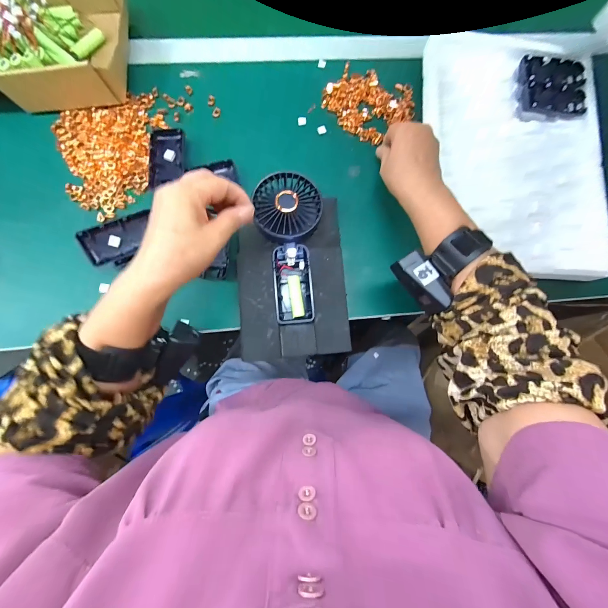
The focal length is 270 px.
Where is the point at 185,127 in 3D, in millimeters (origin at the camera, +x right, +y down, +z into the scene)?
(-168, -250, 381)

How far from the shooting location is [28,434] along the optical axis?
215 millimetres

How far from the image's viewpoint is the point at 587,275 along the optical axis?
0.355 metres

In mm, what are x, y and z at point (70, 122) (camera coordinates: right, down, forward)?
(-317, -246, 363)

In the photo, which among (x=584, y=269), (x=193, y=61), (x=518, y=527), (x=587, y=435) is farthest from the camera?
(x=193, y=61)

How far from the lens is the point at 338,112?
0.394 meters

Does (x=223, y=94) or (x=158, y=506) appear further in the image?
(x=223, y=94)

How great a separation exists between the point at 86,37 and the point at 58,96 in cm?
8.9

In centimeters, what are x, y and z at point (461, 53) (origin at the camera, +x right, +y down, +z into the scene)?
(23.5, -37.5, 40.0)

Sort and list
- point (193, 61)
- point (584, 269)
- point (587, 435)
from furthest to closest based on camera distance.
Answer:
point (193, 61), point (584, 269), point (587, 435)

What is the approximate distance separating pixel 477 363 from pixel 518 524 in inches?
4.81

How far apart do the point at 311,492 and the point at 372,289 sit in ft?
0.993

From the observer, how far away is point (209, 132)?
1.247 feet

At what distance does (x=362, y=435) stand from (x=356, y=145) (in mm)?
383

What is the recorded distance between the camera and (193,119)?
15.03 inches

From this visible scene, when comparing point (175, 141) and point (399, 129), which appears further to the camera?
point (175, 141)

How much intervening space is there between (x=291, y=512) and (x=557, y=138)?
57.7 cm

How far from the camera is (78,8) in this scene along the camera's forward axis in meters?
0.382

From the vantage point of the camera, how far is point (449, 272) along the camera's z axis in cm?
28.3

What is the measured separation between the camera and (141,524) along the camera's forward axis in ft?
0.527

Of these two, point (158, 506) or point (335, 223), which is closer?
point (158, 506)

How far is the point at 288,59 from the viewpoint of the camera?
15.84 inches

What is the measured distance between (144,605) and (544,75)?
0.685m
